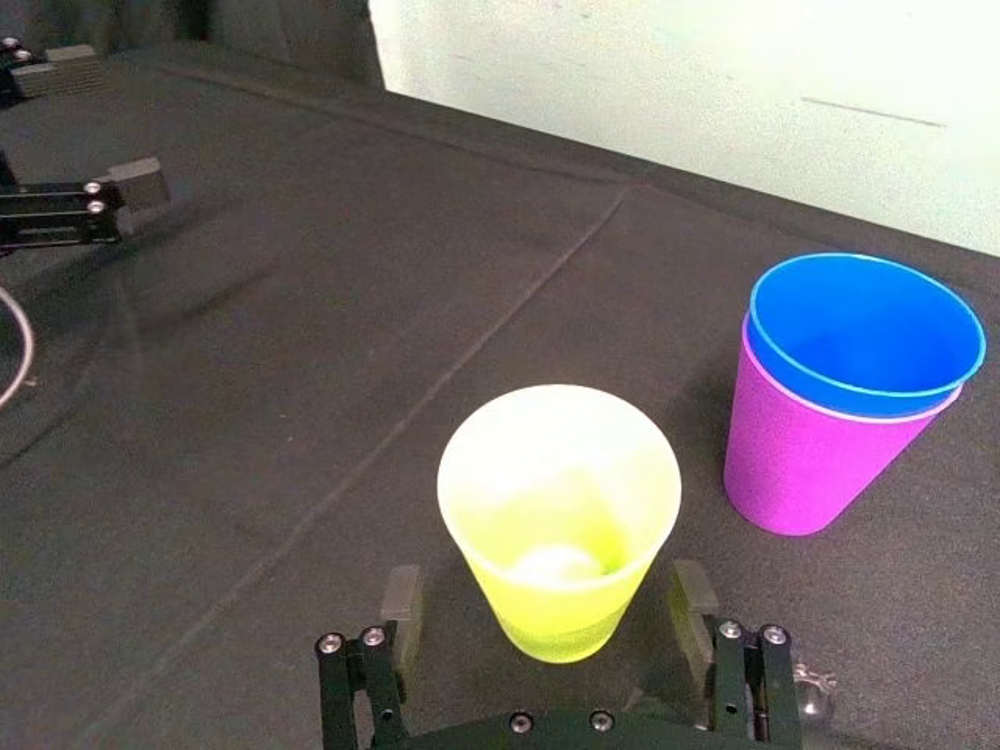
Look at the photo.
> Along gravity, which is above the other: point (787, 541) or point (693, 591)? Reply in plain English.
Point (693, 591) is higher.
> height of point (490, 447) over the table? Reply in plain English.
It's 0.073m up.
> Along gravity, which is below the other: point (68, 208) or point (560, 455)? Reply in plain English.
Point (560, 455) is lower.
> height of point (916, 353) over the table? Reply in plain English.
It's 0.072m up.
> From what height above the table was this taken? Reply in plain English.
The camera is at 0.220m.
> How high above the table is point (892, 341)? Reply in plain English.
It's 0.068m up.
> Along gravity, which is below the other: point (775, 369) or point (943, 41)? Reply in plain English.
Point (943, 41) is lower.
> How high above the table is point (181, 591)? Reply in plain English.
Its height is 0.000m.
